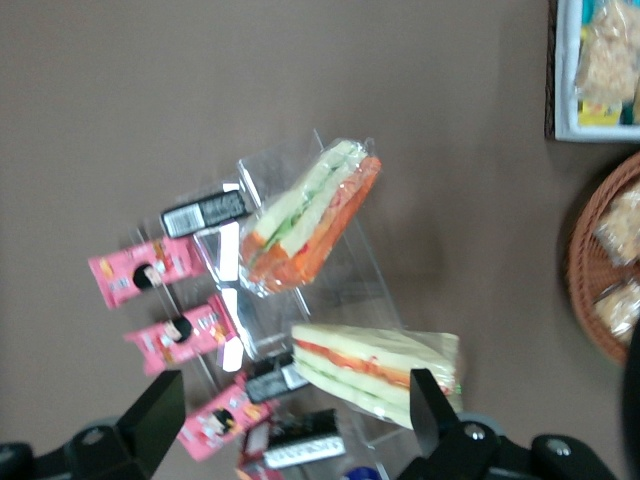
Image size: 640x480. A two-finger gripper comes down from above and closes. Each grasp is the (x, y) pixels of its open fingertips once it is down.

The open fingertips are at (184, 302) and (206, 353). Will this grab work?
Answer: Yes

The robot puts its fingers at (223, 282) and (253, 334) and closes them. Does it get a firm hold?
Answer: No

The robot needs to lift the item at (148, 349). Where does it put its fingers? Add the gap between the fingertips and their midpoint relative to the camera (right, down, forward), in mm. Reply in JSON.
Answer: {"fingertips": [[176, 304], [203, 355]], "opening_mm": 70, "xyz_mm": [-160, 107, 458]}

